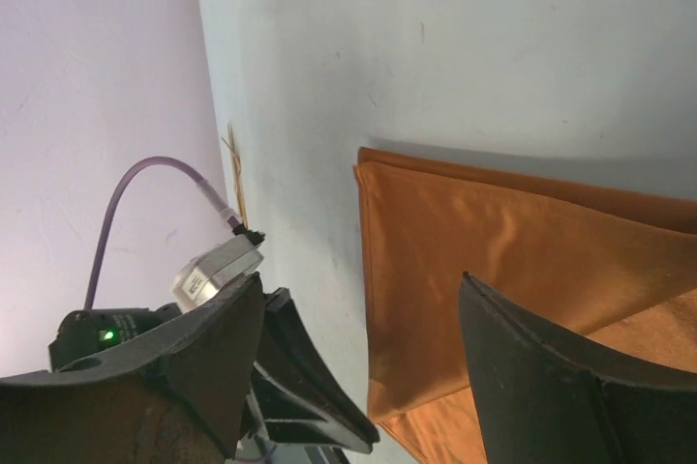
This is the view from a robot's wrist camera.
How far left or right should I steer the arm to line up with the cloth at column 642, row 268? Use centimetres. 10.0 to the right
